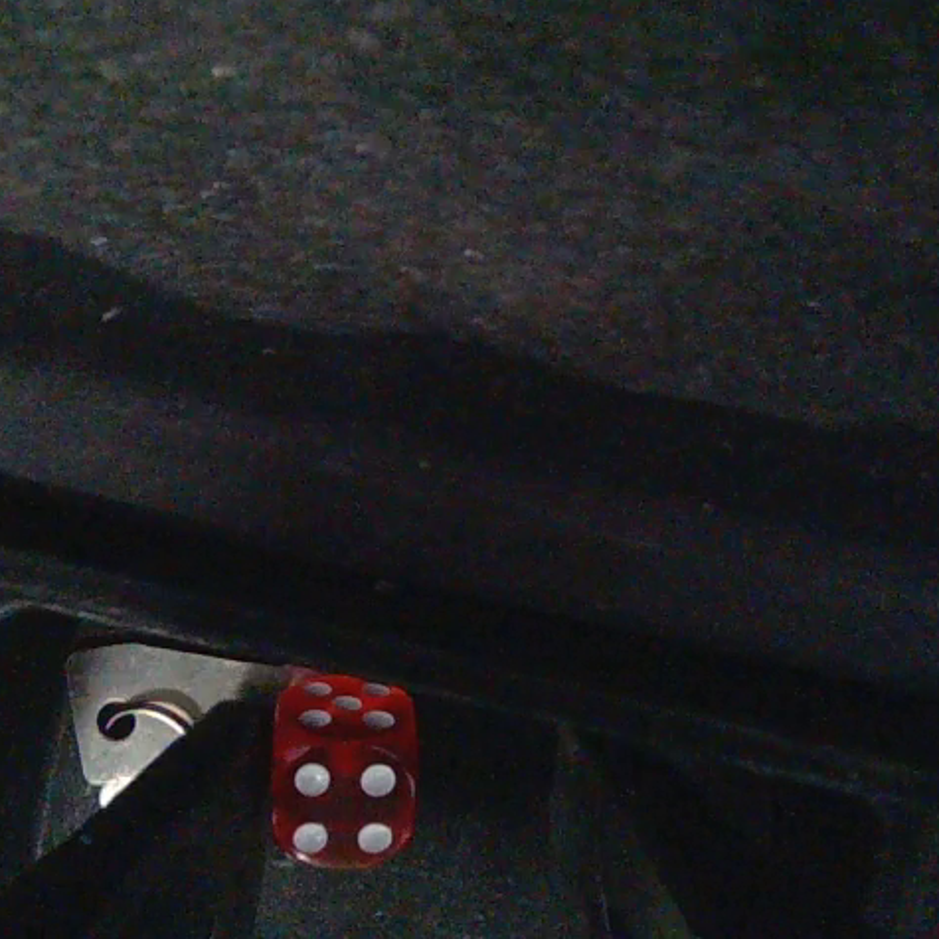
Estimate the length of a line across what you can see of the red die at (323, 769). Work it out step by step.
True size ≈ 1.6 cm
Edges: (271, 769), (418, 769)
Apparent size = 418 - 271 = 147 px
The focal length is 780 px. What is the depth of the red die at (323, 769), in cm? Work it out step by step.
Depth = focal length × true size / apparent size = 780 × 1.6 / 147 = 8.5 cm
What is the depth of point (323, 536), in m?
0.065
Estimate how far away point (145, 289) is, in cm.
6.0
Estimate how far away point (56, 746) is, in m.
0.098
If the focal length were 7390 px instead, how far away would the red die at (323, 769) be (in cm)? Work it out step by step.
Depth = focal length × true size / apparent size = 7390 × 1.6 / 147 = 80.4 cm
